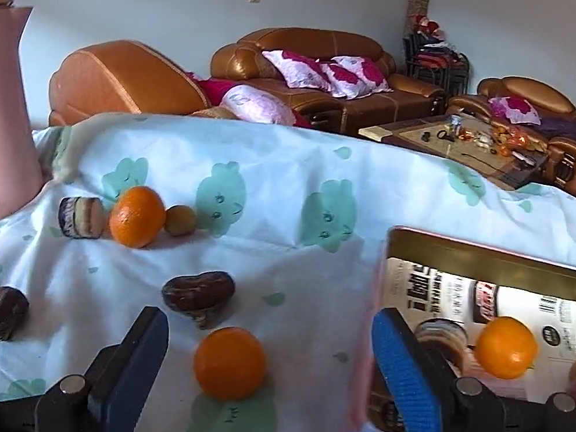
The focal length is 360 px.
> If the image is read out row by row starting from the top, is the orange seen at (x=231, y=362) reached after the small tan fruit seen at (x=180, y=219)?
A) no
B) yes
B) yes
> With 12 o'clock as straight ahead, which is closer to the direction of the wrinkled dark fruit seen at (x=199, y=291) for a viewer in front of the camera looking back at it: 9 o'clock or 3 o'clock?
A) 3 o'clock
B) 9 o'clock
A) 3 o'clock
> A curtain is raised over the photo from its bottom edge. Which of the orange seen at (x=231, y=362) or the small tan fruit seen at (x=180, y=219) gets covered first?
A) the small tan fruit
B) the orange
B) the orange
